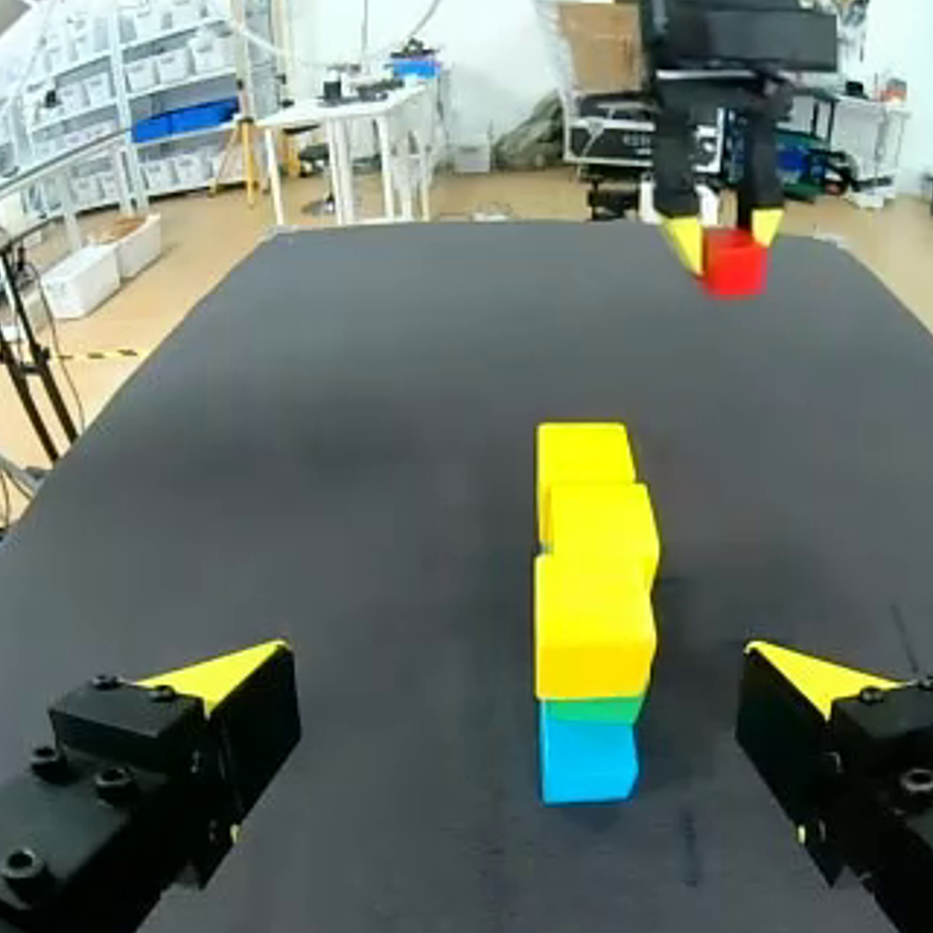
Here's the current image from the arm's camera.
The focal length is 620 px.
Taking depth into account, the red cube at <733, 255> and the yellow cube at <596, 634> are 23.8 centimeters apart.
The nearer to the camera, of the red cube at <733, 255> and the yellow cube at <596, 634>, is the yellow cube.
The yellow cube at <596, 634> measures 3.0 centimeters across.
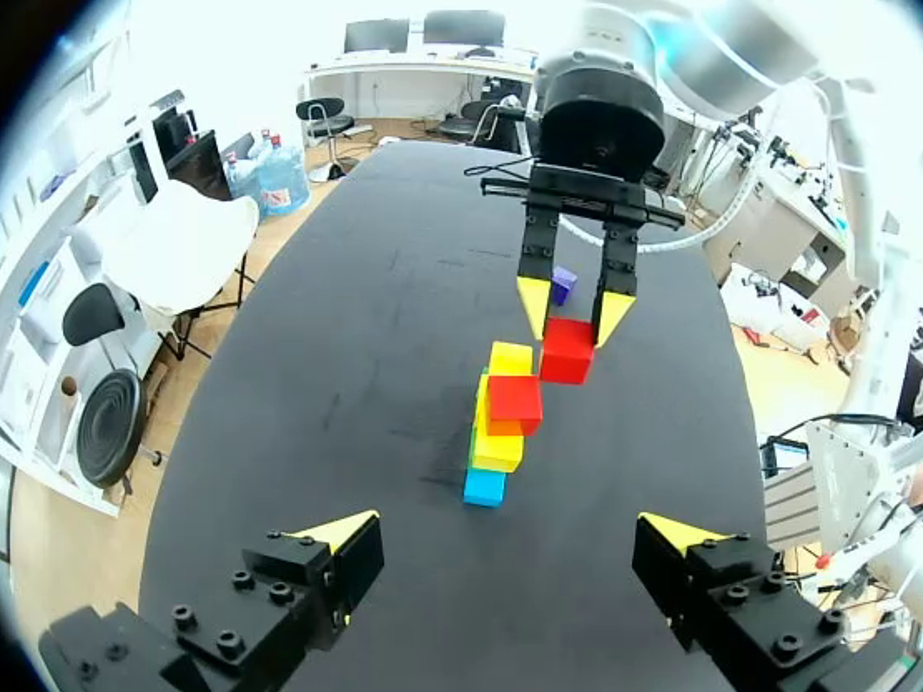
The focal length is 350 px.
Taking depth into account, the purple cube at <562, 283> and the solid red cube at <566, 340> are 20.6 centimeters apart.
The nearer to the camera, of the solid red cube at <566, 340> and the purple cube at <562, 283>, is the solid red cube.
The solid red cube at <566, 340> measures 3.1 centimeters across.
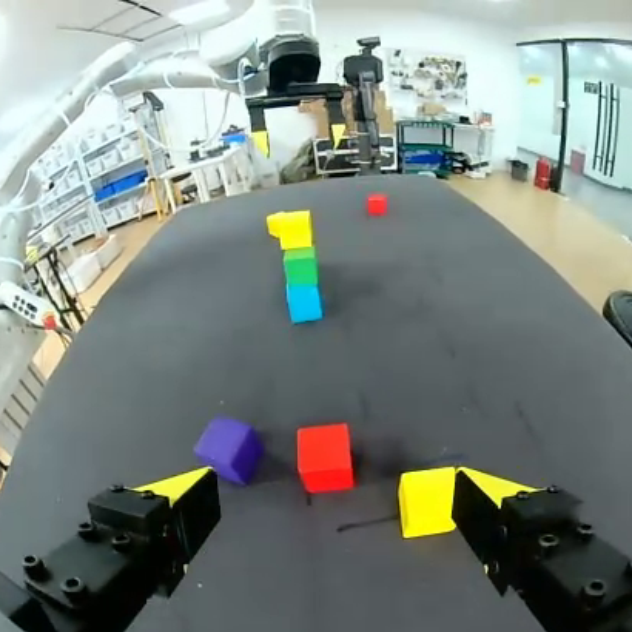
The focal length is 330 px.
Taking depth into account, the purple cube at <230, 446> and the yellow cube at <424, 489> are 11.3 centimeters apart.
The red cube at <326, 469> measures 3.0 centimeters across.
